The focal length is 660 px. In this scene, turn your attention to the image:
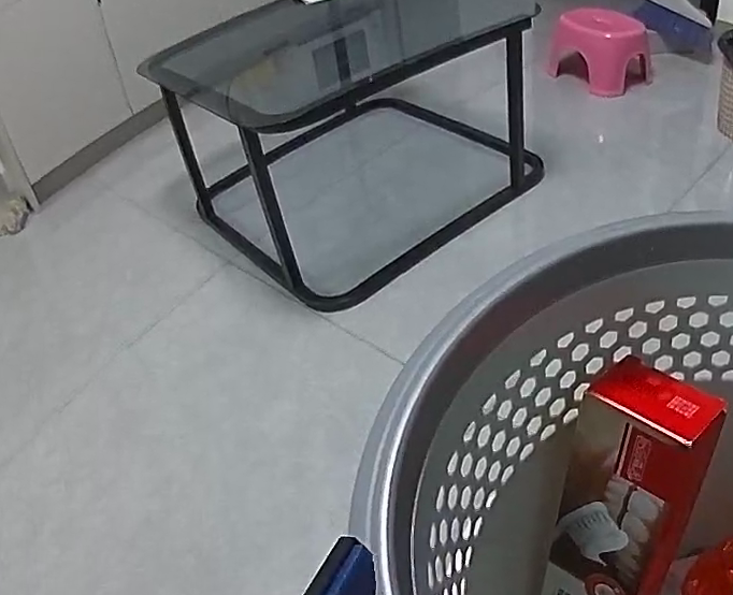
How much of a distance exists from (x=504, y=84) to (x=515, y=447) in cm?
183.4

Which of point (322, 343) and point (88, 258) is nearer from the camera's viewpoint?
point (322, 343)

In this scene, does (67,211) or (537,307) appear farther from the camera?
(67,211)

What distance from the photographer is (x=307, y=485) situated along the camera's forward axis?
1.04 m

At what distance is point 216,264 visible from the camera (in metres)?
1.52

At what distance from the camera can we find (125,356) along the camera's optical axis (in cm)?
136.9

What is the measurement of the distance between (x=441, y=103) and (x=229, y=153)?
63.1 centimetres

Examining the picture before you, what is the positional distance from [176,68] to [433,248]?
696 millimetres

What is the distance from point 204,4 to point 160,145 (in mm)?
516

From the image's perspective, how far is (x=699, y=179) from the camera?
4.719 feet

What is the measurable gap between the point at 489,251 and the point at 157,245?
33.43 inches

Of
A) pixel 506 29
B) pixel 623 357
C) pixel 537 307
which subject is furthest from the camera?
pixel 506 29

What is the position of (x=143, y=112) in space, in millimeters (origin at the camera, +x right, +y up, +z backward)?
(-803, 641, -2150)

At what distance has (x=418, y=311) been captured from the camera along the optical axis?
1.27 m

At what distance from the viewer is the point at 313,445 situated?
1.10m

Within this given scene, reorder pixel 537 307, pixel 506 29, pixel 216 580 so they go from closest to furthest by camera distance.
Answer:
1. pixel 537 307
2. pixel 216 580
3. pixel 506 29

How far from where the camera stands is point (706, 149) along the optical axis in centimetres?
152.7

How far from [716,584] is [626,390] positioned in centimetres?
13.2

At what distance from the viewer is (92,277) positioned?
1.62 metres

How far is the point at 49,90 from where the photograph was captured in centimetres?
186.6

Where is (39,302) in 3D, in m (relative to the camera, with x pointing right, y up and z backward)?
(-0.883, 0.014, -1.604)

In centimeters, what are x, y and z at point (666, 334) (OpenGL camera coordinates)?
(13.1, -1.5, -26.7)

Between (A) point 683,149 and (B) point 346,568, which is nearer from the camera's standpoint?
(B) point 346,568
